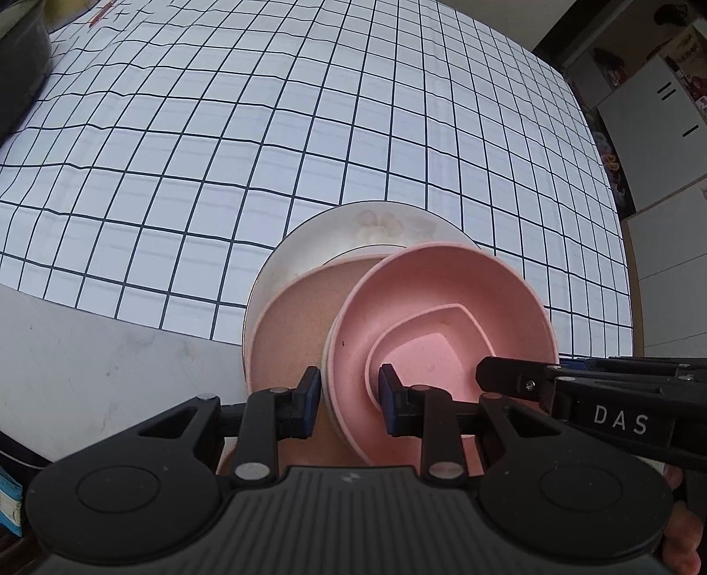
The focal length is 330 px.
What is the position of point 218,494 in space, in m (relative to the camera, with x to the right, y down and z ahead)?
(-0.025, 0.038, 0.051)

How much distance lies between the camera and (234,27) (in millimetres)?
295

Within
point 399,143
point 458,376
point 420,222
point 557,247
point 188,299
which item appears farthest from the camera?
point 557,247

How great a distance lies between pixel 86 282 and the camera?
0.640ft

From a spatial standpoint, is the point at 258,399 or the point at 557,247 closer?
the point at 258,399

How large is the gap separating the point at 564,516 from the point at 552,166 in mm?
459

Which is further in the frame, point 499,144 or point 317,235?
point 499,144

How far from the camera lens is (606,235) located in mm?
371

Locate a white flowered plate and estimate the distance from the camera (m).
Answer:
(353, 234), 0.237 m

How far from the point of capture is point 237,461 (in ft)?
0.20

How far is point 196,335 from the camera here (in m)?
0.21

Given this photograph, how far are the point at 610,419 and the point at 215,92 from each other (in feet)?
1.22

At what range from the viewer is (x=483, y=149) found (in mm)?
333

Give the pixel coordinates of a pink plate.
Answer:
(291, 327)

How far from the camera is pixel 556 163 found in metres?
0.37

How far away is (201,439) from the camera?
72 mm

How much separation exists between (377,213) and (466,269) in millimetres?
101

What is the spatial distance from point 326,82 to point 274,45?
0.295ft

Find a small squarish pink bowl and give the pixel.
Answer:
[437, 349]

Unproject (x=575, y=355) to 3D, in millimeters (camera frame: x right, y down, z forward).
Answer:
(247, 67, 298)
